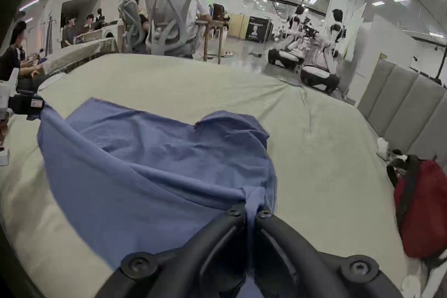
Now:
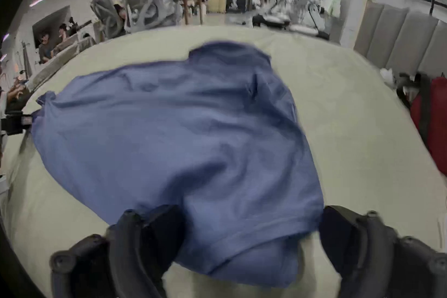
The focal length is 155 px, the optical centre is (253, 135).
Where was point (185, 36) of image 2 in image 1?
[199, 79]
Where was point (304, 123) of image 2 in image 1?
[280, 213]
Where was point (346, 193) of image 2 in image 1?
hidden
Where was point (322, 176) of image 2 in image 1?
hidden
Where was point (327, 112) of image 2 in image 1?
[304, 200]
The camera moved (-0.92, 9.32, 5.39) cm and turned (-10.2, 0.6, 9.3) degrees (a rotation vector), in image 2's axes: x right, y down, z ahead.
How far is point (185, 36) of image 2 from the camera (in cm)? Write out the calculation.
In image 1: (199, 79)
Lens distortion: too large to triangulate
Estimated depth ≈ 48.0 cm
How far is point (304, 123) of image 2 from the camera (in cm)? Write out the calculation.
In image 1: (280, 213)
Lens distortion: too large to triangulate
Estimated depth ≈ 20.0 cm
